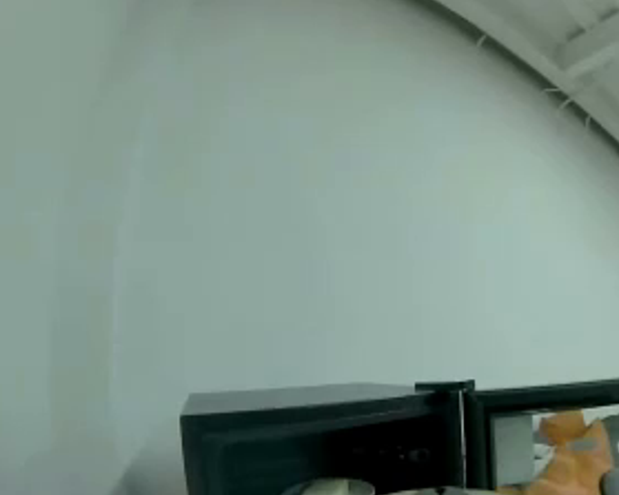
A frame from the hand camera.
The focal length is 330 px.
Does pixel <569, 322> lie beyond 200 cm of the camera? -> no
